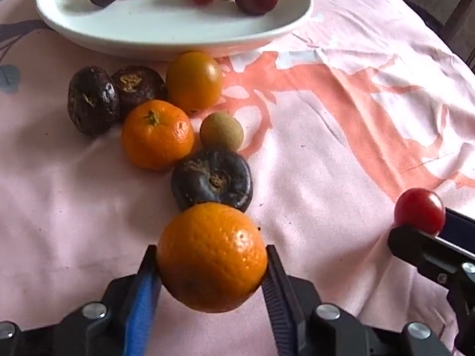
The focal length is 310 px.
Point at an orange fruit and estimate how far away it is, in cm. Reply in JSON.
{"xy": [211, 253], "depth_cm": 9.7}
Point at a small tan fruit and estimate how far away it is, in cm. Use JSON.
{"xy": [222, 131], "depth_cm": 16.7}
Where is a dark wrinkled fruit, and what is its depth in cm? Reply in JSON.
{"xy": [92, 94], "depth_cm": 15.3}
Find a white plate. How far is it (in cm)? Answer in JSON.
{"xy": [143, 26], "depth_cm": 23.6}
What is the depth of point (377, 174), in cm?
18.5
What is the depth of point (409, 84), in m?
0.239
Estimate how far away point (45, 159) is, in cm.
16.6
